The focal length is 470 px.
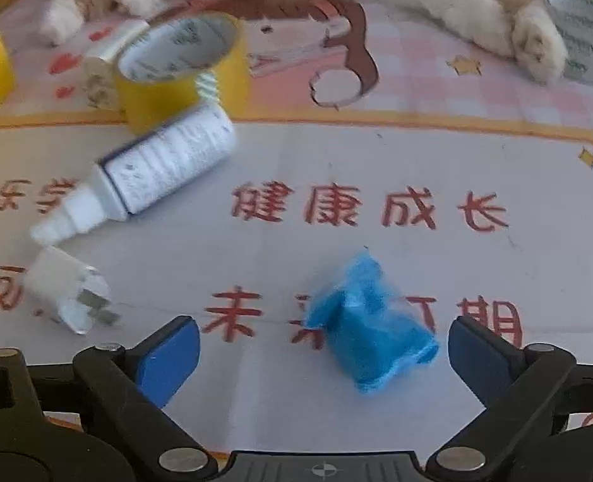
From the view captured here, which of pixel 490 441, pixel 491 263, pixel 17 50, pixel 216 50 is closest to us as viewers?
pixel 490 441

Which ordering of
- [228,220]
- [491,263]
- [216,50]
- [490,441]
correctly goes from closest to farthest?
[490,441] → [491,263] → [228,220] → [216,50]

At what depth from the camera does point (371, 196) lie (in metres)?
0.228

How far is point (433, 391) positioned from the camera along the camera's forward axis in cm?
16.7

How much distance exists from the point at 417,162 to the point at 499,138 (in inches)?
2.22

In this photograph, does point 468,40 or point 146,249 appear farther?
point 468,40

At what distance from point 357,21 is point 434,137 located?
146mm

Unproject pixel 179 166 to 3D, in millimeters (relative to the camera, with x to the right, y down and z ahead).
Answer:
(-57, -35, 221)

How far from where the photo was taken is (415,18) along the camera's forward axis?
341 mm

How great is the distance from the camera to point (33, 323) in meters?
0.194

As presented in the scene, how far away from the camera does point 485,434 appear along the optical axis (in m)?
0.061

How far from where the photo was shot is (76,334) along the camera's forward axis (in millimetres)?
190

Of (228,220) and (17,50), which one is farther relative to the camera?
(17,50)

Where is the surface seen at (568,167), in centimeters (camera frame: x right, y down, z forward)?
(15.3, -4.0, 23.3)

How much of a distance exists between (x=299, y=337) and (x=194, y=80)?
0.143m

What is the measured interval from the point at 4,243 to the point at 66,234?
0.055 meters

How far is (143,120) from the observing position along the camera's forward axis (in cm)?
25.6

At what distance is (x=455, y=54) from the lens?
30.5 centimetres

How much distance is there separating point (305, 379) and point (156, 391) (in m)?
0.082

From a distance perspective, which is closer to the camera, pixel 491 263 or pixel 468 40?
pixel 491 263

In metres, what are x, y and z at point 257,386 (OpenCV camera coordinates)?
(-0.015, 0.056, 0.174)

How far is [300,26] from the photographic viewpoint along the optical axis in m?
0.338

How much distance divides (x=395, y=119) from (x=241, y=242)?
0.118 meters
